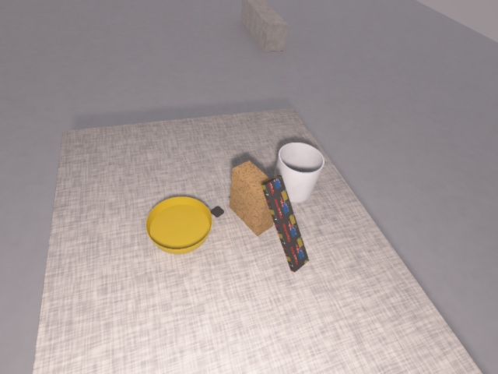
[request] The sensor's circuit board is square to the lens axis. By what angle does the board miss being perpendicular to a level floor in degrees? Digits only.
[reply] 47
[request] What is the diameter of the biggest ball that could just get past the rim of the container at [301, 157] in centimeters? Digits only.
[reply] 9.8
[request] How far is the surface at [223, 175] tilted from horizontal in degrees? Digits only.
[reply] 0
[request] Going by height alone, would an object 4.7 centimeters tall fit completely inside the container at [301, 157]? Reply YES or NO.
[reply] YES
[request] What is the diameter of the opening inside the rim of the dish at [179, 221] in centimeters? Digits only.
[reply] 13.0
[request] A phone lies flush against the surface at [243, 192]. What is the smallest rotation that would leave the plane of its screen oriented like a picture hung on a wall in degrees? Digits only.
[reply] 0
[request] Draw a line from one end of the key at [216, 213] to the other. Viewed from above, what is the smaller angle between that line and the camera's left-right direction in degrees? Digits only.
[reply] 44
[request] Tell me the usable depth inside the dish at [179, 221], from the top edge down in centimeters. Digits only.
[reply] 2.1
